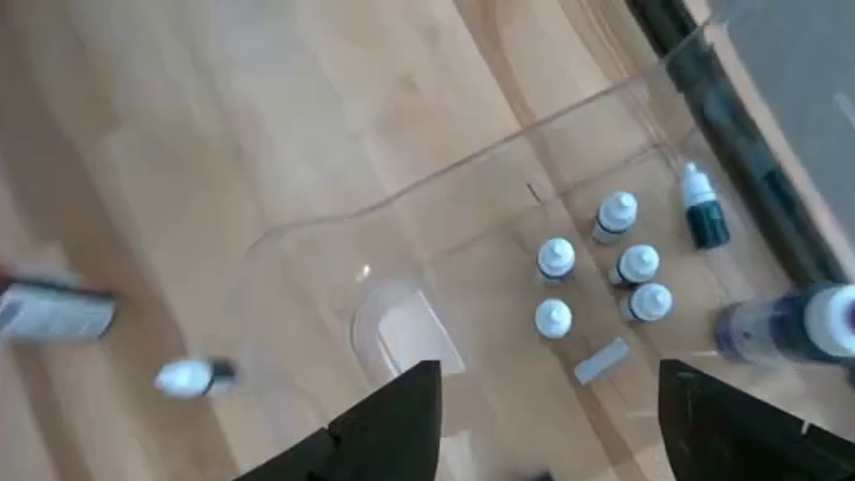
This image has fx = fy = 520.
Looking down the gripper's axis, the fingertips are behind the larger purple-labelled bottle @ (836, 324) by 8.1 cm.
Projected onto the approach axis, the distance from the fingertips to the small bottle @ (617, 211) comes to 15.7 cm.
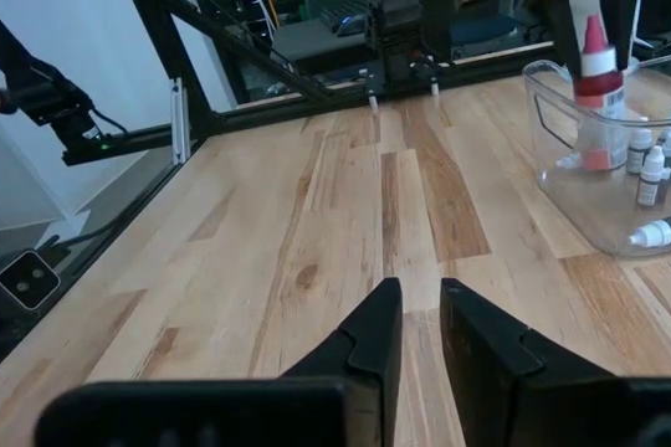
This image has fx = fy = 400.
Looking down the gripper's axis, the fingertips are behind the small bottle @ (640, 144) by 21.5 cm.
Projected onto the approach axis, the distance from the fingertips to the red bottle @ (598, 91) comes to 22.3 cm.
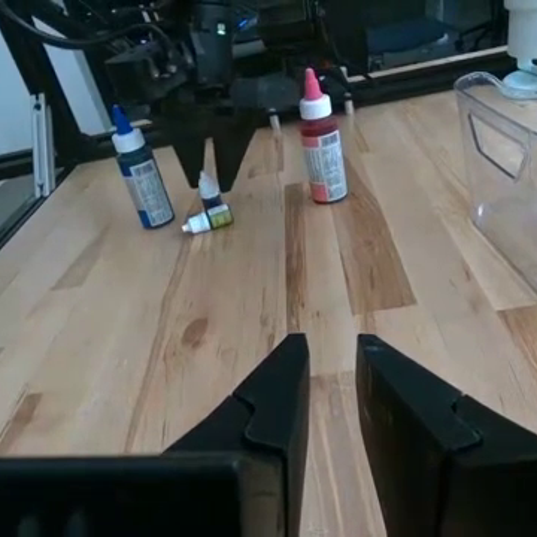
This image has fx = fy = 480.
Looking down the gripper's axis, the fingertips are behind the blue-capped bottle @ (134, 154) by 36.8 cm.
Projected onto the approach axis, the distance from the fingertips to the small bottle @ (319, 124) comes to 34.9 cm.
